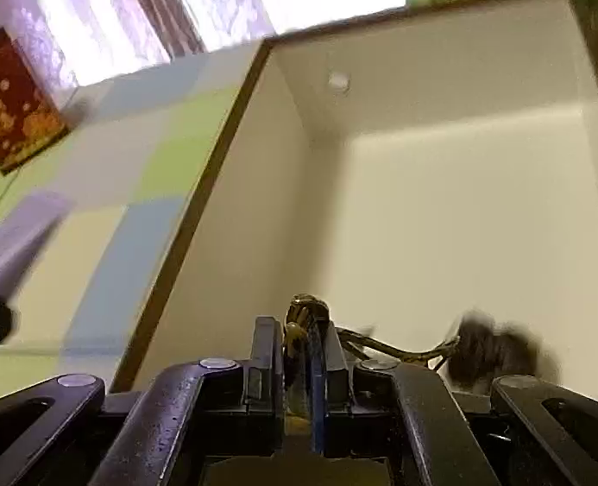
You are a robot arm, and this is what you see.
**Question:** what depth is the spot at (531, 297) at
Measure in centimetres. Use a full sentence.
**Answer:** The spot at (531, 297) has a depth from the camera of 39.0 cm.

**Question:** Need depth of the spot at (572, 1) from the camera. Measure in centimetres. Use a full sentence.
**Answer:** The z-distance from the camera to the spot at (572, 1) is 40.8 cm.

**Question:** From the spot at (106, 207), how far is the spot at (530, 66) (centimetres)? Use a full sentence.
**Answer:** distance from the spot at (106, 207) to the spot at (530, 66) is roughly 42.2 cm

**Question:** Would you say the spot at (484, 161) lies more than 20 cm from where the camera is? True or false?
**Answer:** true

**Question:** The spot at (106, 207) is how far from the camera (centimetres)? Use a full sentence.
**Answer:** The camera sees the spot at (106, 207) at a depth of 63.4 cm.

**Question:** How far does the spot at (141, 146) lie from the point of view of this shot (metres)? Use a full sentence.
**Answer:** In this image, the depth of the spot at (141, 146) is roughly 0.691 m.

